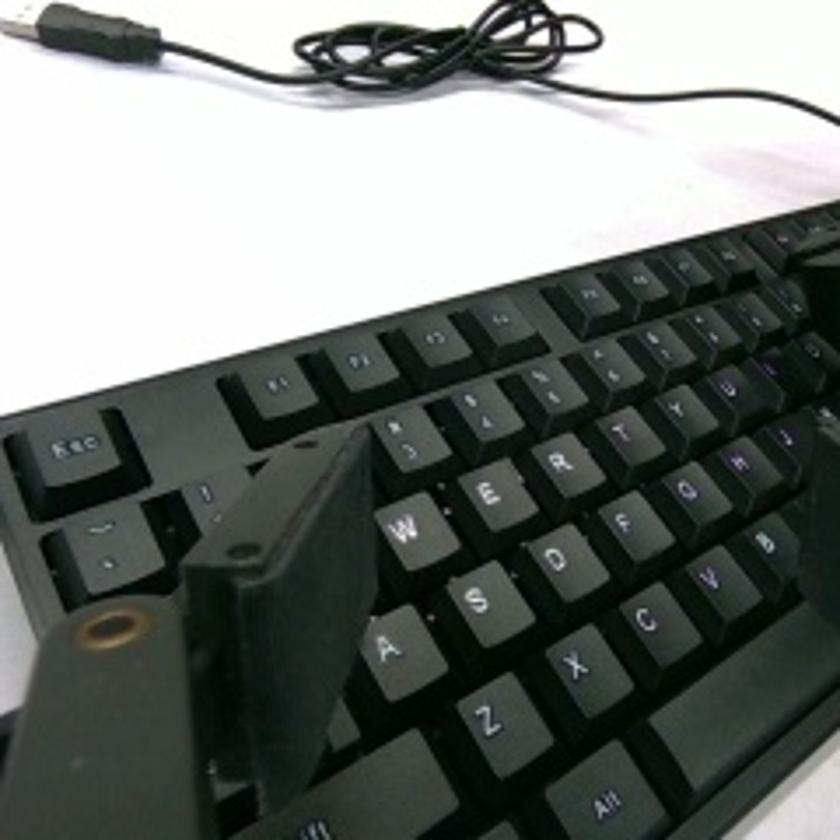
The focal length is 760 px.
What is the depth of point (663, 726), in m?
0.14
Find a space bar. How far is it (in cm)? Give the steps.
Pixel: (726, 719)
Edges: (717, 670), (769, 740)
Size in pixels = √((769 - 717)² + (740 - 670)²) = 87 px
Actual size ≈ 1.6 cm
Depth = focal length × actual size / size in pixels = 760 × 1.6 / 87 = 14.0 cm
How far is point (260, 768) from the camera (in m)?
0.07
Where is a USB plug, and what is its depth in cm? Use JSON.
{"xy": [71, 36], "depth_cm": 23.8}
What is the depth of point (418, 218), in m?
0.24
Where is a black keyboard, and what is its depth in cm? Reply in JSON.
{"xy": [607, 677], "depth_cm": 13.8}
